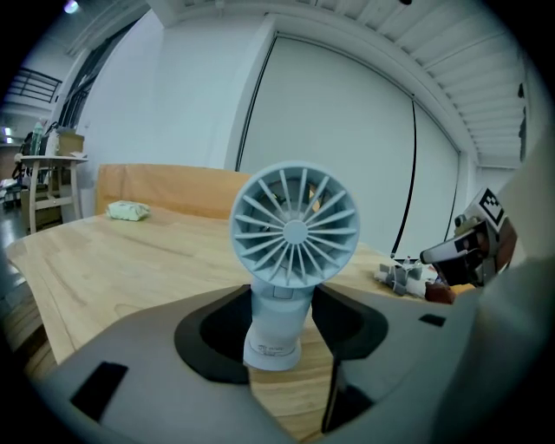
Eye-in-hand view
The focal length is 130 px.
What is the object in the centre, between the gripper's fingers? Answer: A handheld fan
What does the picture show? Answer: A gripper holds a small pale-blue handheld fan upright over a light wooden table in a white room.
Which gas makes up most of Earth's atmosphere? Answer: Nitrogen
Could you work out the distance between the point at column 225, row 161 and the point at column 355, row 173 in centimeters? Format: JSON Answer: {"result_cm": 100.3}
is the point at column 225, row 161 further away than 200 cm from cam
Format: JSON Answer: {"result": false}
Give the depth of the point at column 233, row 270 relative to the camera. In centimeters, please. Format: JSON Answer: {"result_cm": 27.5}
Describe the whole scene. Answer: A fisheye view shows a grey and black gripper around a pale-blue handheld fan, above a light wooden table. A small green-and-white packet lies on the table to the left, and assorted objects sit on the right. Behind are white walls, large pale panels and a white ribbed ceiling.
How far apart are the small pale-blue handheld fan @ column 294, row 230 and the point at column 233, row 270 in real space, point to point in centimeters? Format: JSON Answer: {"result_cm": 25.8}
